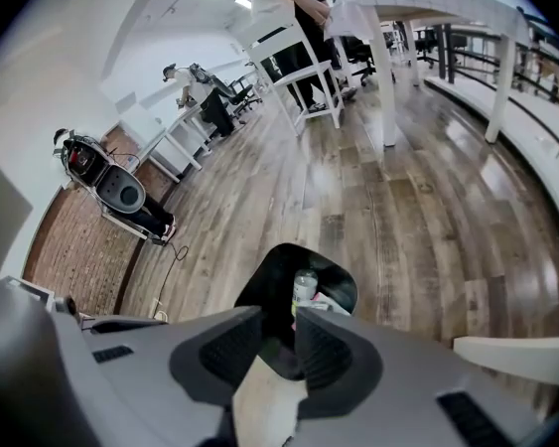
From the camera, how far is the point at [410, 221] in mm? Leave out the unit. 446
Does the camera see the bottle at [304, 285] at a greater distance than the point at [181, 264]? No.
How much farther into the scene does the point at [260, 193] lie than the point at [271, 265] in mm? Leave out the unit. 596
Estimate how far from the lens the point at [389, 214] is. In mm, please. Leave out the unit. 498
